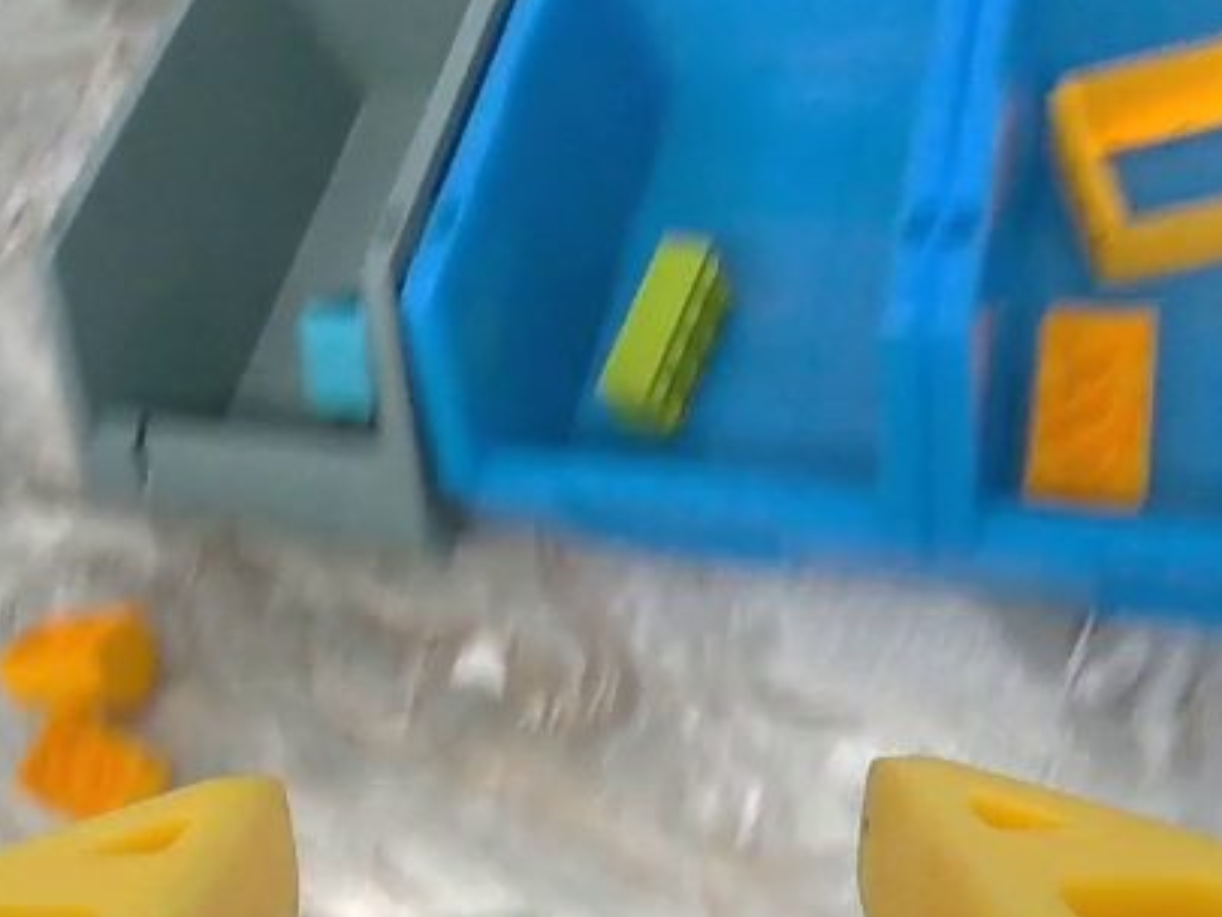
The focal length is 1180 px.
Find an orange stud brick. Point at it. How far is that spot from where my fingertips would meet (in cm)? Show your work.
Where the fingertips would meet: at (575, 821), depth ≈ 9.3 cm
Orange stud brick: at (92, 659), depth ≈ 42.1 cm
Forward = object depth − fingertip depth = 42.1 − 9.3 = 32.8 cm
Right of the fingertips ≈ -17.0 cm
Down from the fingertips ≈ 6.6 cm
Straight-line distance = √(forward² + right² + down²) = √(32.8² + (-17.0)² + 6.6²) = 37.5 cm
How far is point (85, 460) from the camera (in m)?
0.439
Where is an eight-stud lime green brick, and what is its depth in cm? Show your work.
Location: (662, 345)
Opposite edges: (631, 427), (702, 238)
Size in pixels = √((702 − 631)² + (427 − 238)²) = 202 px
True size ≈ 7.2 cm
Distance from the camera = focal length × true size ÷ size in pixels = 1180 × 7.2 ÷ 202 = 42.1 cm
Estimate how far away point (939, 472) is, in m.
0.305
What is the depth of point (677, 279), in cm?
41.8
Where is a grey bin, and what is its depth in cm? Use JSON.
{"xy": [260, 179], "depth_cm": 51.0}
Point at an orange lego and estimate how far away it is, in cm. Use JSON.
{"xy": [1090, 420], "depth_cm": 34.7}
